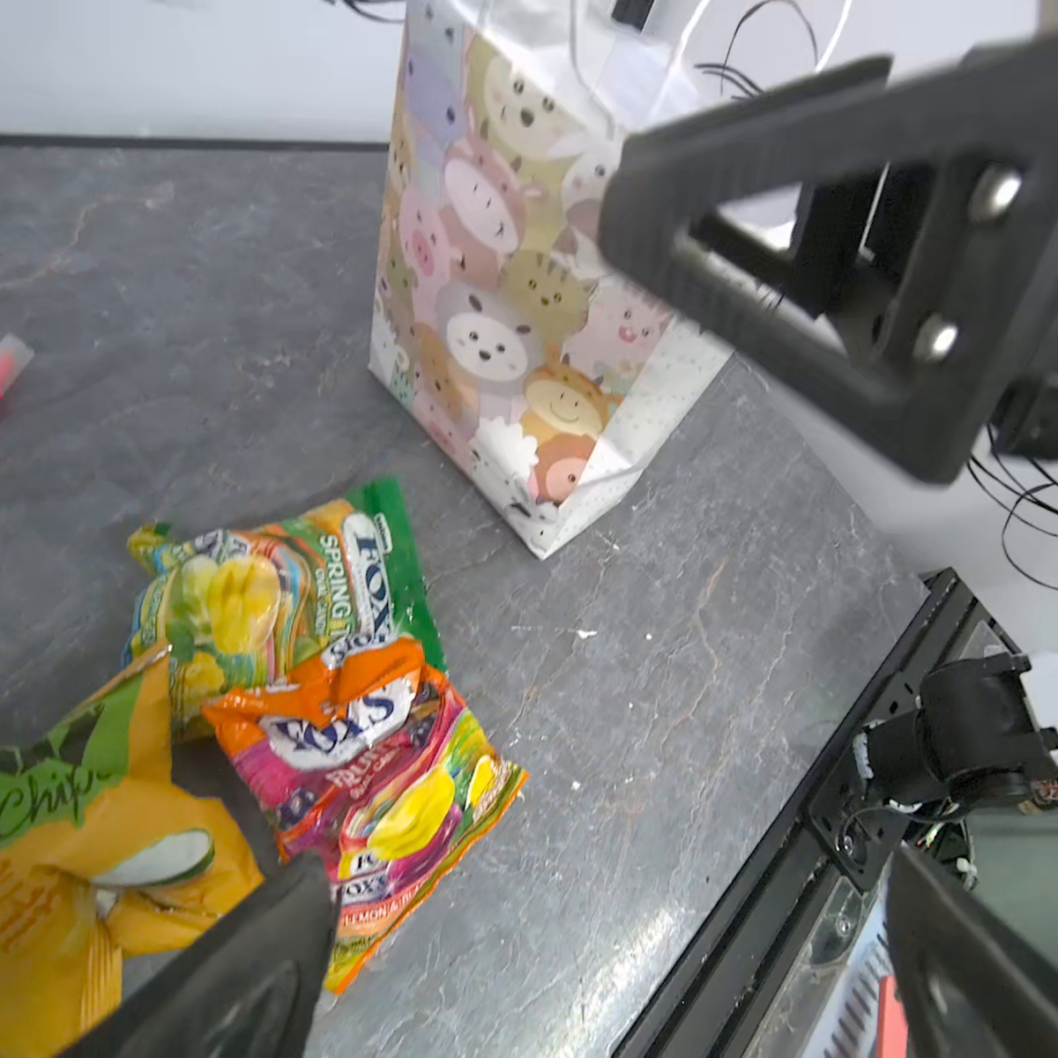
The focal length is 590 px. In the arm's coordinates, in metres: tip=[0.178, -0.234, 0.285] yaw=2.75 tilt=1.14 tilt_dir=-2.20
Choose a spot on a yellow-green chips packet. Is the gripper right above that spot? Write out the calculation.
Yellow-green chips packet: pixel (0, 872)
Spot straight below the gripper: (369, 941)
Gap right in the picture ~ -0.133 m
Gap up in the picture ~ 0.015 m
Picture right, in the arm's axes = (cos(yaw), sin(yaw)) = (cos(2.75), sin(2.75)) = (-0.924, 0.382)
Picture up, in the arm's axes = (-sin(yaw), cos(yaw)) = (-0.382, -0.924)
Move = gap right * picture right + gap up * picture up = -0.133 * (-0.924, 0.382) + 0.015 * (-0.382, -0.924) = (0.117, -0.065) m
New position = tip + move = (0.178, -0.234) + (0.117, -0.065) = (0.295, -0.299) m
Distance to move = sqrt(0.117**2 + (-0.065)**2) = 0.134 m
Lined up (within 0.02 m)? 0.134 >= 0.02, so no
